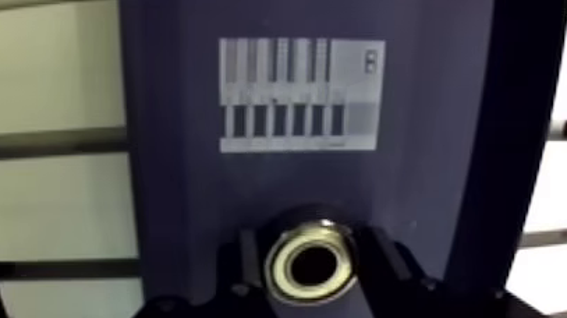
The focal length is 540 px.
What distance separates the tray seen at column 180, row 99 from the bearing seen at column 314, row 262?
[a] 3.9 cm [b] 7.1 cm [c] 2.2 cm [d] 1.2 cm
b
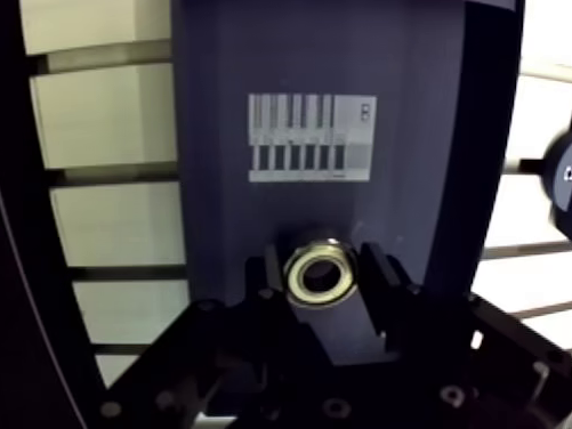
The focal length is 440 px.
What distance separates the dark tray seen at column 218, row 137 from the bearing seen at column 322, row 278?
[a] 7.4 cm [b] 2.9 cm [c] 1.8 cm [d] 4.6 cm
a
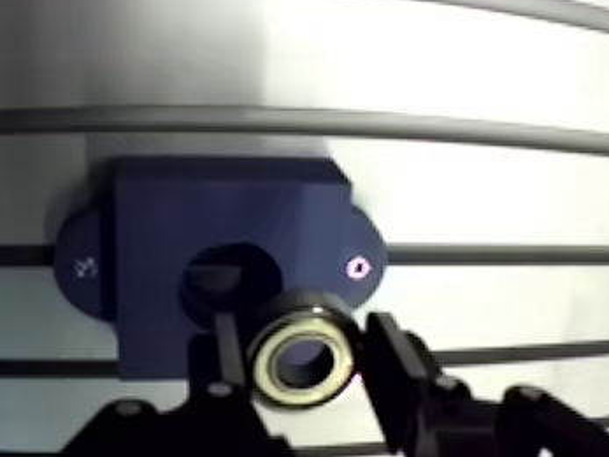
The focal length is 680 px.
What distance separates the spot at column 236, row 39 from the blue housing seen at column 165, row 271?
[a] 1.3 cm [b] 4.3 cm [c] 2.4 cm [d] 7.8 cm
d
